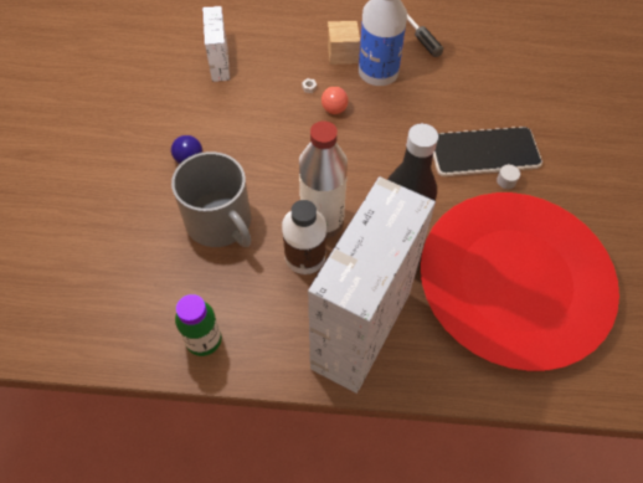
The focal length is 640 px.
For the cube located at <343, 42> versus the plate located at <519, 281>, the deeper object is the cube.
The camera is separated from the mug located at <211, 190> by 88 centimeters.
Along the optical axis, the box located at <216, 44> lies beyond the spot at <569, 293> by 12 centimeters.
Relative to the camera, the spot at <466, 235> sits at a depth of 84 centimeters.
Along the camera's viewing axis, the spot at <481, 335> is 77 centimeters out.
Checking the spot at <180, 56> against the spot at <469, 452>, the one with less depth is the spot at <180, 56>.
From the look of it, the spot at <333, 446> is 139 centimeters from the camera.
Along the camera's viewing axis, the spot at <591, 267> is 82 centimeters out.
